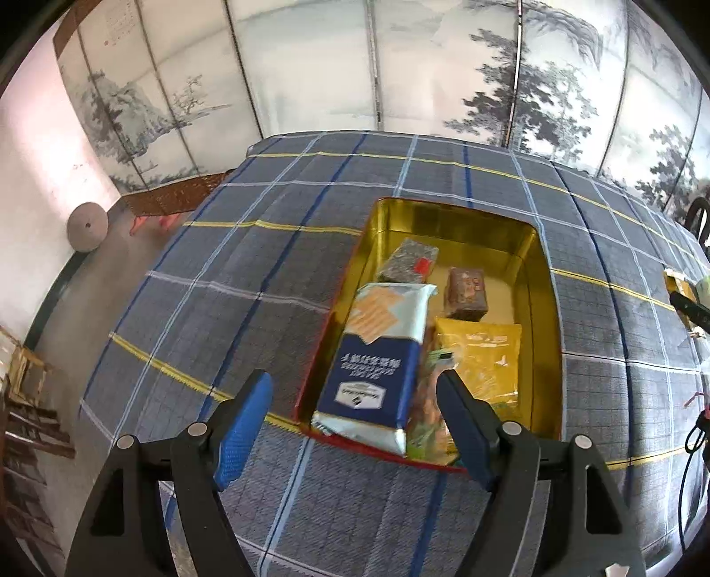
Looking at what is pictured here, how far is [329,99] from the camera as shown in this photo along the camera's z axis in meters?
0.813

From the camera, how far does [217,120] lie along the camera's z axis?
0.904 meters

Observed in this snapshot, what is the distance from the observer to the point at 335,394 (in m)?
0.161

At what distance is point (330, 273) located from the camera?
278 mm

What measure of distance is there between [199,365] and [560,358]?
1.009 feet

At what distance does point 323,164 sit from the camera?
427 mm

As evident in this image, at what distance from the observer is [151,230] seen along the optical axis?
5.111 feet

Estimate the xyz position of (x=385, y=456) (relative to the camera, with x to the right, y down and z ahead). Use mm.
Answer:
(18, 88, 137)

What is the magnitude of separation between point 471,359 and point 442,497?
0.104 m

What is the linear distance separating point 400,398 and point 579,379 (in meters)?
0.185

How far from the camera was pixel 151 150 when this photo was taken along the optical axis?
3.425 ft

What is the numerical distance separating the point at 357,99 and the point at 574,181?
787 millimetres

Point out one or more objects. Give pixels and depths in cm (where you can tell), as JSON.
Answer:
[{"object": "brown packet", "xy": [466, 293], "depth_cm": 22.0}, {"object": "painted folding screen", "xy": [400, 62]}, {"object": "gold-lined tin box", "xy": [542, 320], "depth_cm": 19.6}, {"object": "blue-and-white cracker pack", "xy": [377, 360], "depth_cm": 16.8}, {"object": "dark packet", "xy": [408, 262], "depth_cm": 24.1}, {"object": "yellow packet", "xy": [484, 360], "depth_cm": 16.8}]

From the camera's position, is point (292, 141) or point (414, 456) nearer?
point (414, 456)

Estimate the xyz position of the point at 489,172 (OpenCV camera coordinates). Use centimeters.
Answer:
(22.7, -21.6, 38.1)

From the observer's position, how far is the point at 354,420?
14.8 centimetres

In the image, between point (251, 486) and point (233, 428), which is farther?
point (251, 486)

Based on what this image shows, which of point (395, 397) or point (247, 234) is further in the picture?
point (247, 234)
